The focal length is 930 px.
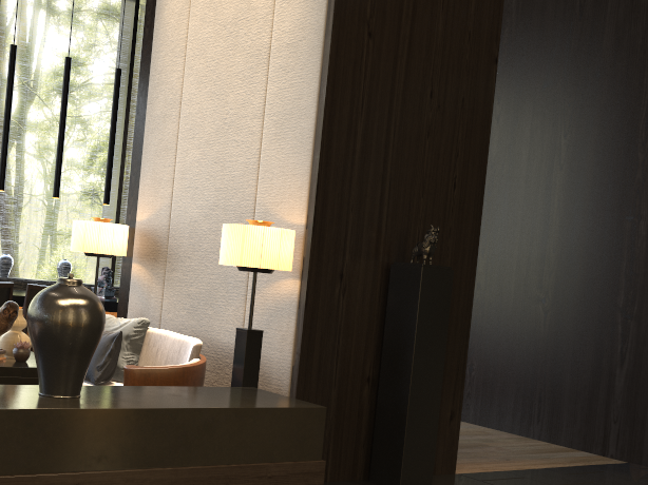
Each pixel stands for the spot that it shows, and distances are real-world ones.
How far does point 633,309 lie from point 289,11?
3358 mm

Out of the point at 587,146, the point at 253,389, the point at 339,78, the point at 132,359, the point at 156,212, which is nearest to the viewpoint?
the point at 253,389

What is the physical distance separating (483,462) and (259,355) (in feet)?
6.89

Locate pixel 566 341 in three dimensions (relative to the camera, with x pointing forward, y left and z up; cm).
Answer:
(721, -183, -75)

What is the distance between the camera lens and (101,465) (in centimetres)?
345

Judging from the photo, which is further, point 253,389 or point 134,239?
point 134,239

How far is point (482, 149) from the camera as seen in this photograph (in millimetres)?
5621

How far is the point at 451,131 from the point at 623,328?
2359 millimetres

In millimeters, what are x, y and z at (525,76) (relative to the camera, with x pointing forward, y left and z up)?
(7801, -1617, 1338)

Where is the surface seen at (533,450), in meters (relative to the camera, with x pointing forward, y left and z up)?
(6.78, -1.51, -1.50)

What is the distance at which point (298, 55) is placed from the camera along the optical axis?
513 cm

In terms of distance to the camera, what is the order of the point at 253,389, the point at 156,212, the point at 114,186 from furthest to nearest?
the point at 114,186 > the point at 156,212 > the point at 253,389

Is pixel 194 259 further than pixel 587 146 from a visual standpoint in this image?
No

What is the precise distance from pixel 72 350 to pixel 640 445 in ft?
14.9

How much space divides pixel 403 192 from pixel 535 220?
263 cm

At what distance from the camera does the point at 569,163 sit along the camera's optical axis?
24.2 ft

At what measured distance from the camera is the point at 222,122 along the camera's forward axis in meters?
5.66

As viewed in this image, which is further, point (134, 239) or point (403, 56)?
point (134, 239)

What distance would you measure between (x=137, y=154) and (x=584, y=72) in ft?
11.3

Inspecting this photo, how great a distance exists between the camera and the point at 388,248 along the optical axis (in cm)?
518

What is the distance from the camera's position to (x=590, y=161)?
285 inches

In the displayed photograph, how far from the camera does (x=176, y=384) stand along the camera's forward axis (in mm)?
4733

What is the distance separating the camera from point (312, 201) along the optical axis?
487cm
